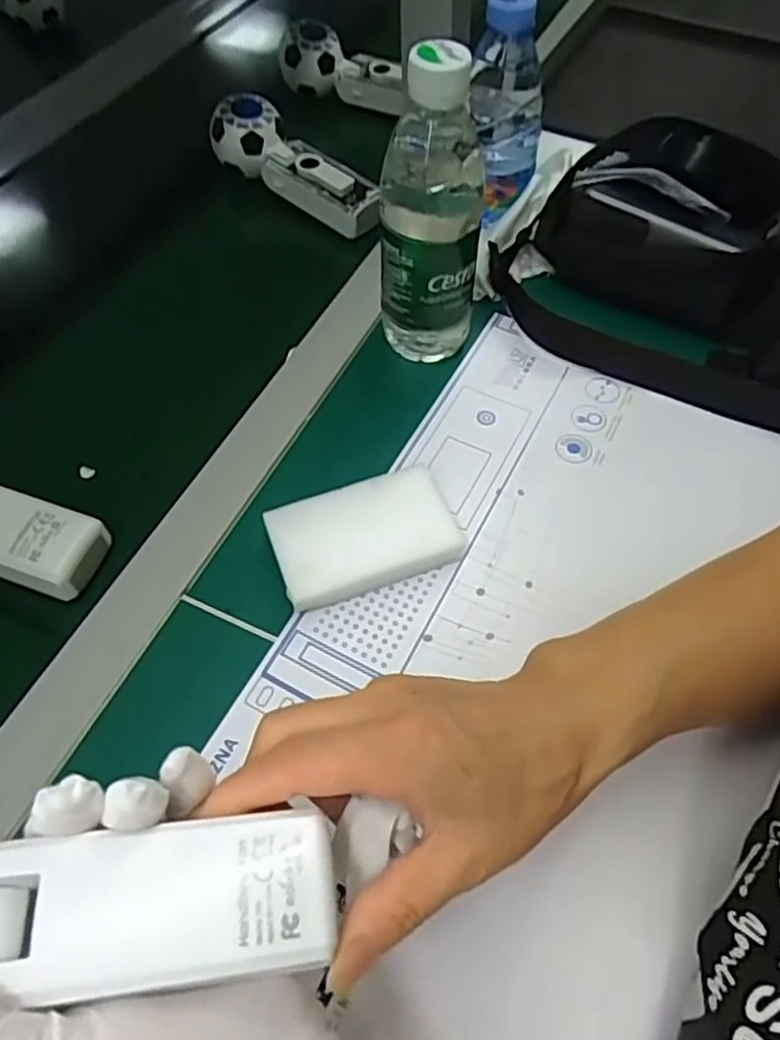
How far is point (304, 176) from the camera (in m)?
0.541
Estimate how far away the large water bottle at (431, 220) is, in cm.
40.8
